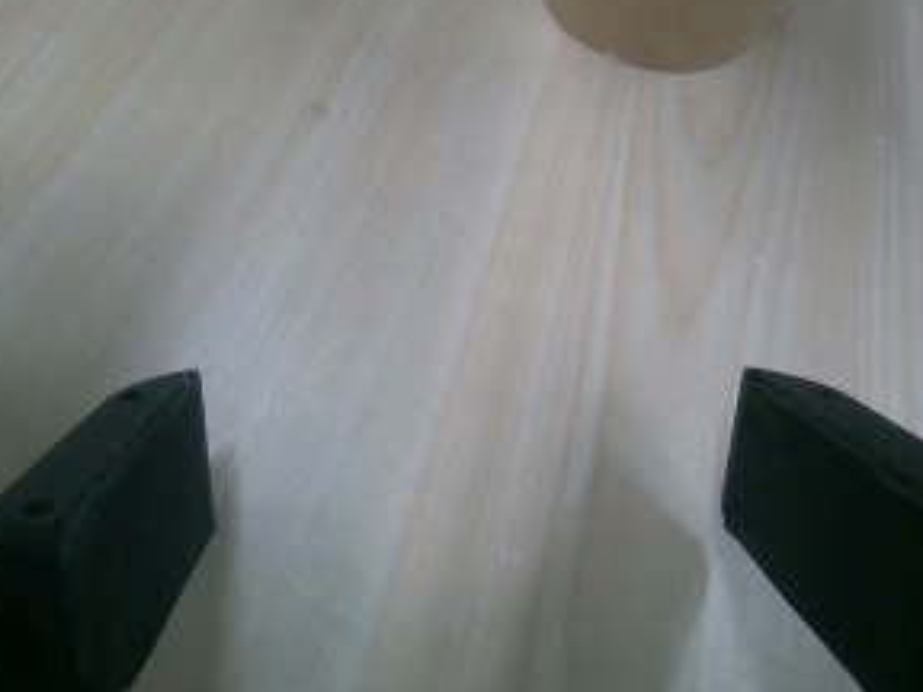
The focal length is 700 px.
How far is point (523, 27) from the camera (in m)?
0.16
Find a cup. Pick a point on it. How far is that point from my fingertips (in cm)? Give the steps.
Where the fingertips would meet: at (460, 411), depth: about 11.4 cm
Cup: at (668, 24), depth: about 14.4 cm
Ahead = object depth - fingertip depth = 14.4 - 11.4 = 3.0 cm
Right of the fingertips: about 4.6 cm
Down from the fingertips: about -7.9 cm
Total distance = sqrt(ahead^2 + right^2 + down^2) = sqrt(3.0^2 + 4.6^2 + (-7.9)^2) = 9.6 cm
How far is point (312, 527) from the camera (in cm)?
10.6
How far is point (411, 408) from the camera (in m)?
0.12
